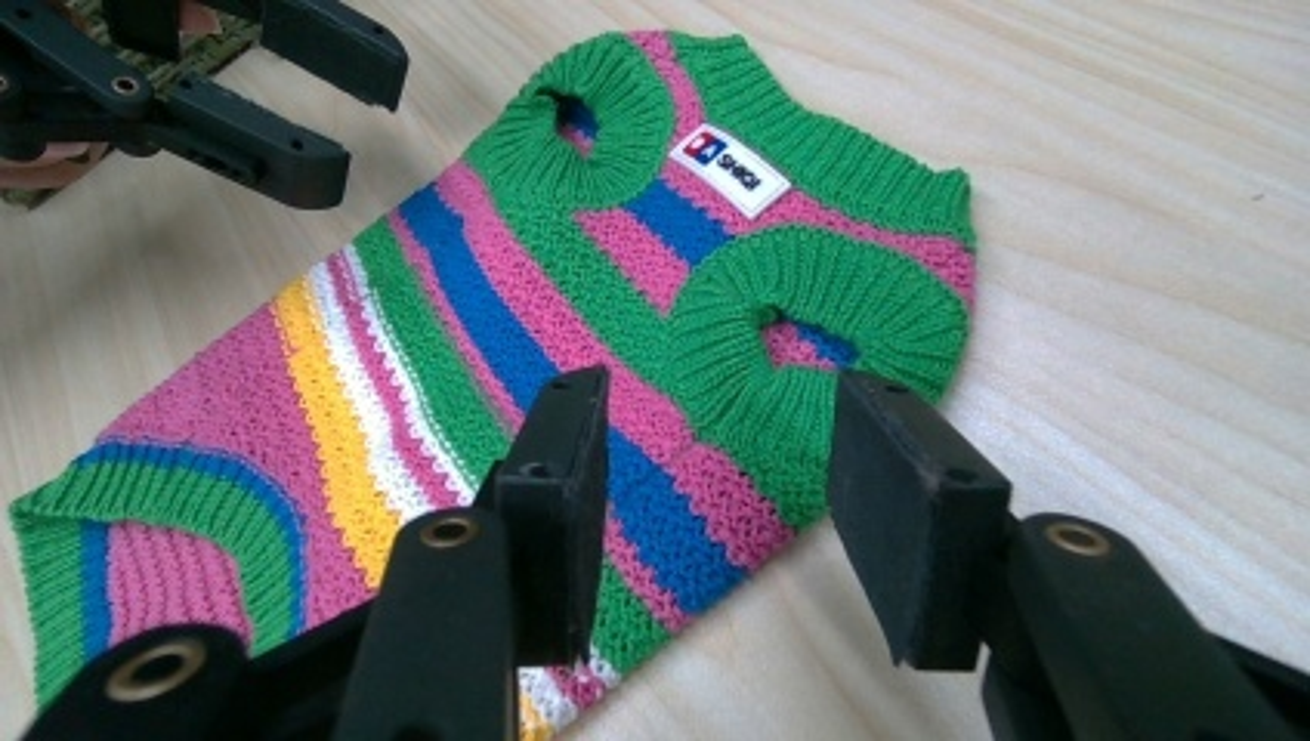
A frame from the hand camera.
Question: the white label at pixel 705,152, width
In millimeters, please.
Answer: Just about 14 mm.

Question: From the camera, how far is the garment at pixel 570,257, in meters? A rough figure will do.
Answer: It's about 0.18 m away.

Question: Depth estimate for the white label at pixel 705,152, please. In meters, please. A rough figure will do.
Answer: Somewhere near 0.18 m.

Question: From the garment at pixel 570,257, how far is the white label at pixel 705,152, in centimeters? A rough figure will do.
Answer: About 5 cm apart.

